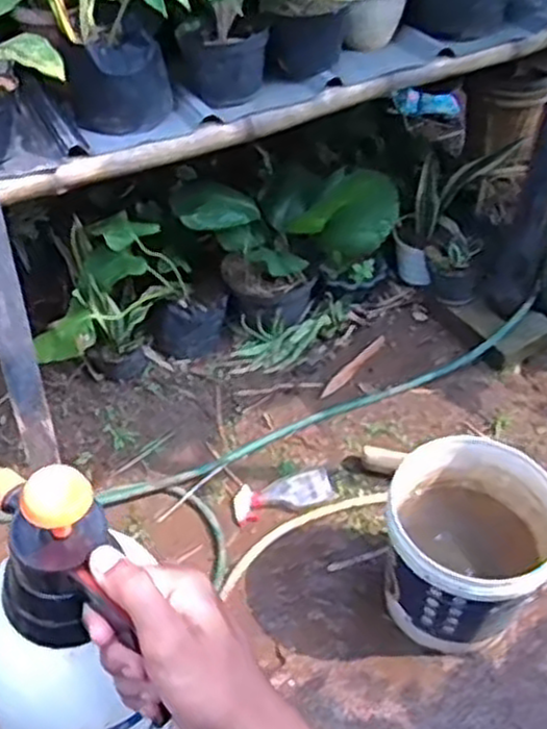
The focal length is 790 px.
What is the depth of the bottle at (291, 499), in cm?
192.5
